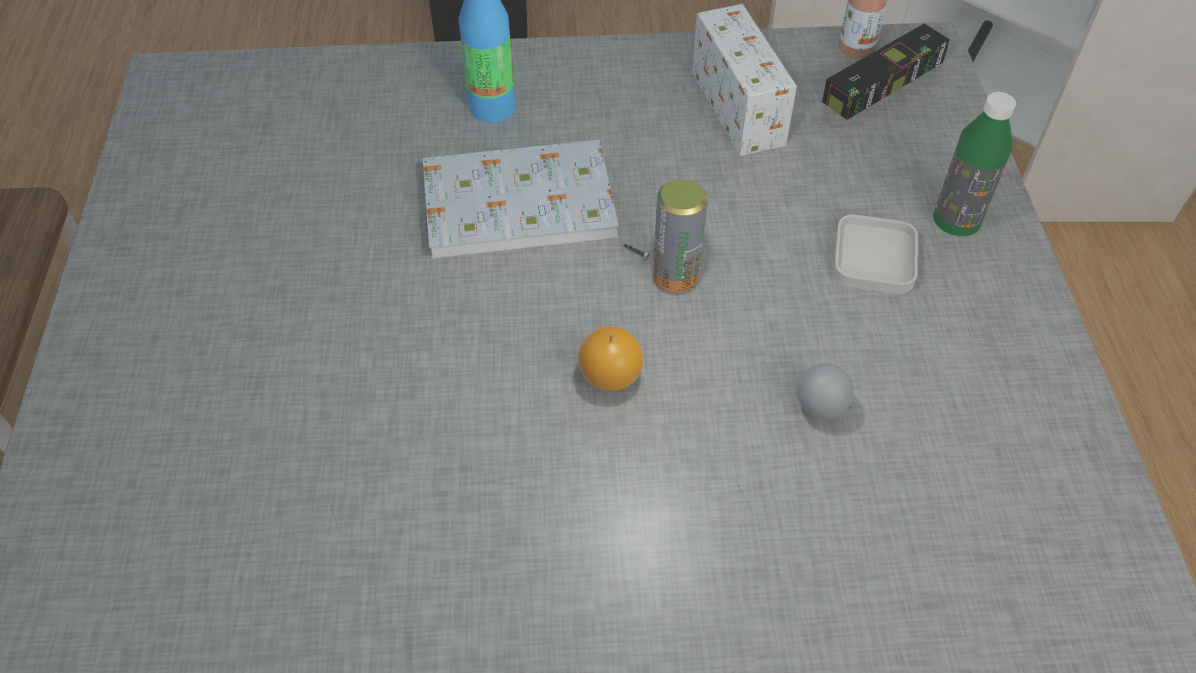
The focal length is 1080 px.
* **distance from camera to the book @ (518, 199):** 1.28 m
* **the point at (549, 143) z-depth:** 1.37 m
* **the box @ (742, 79) z distance from camera:** 1.30 m
* **depth to the can @ (679, 235):** 1.14 m
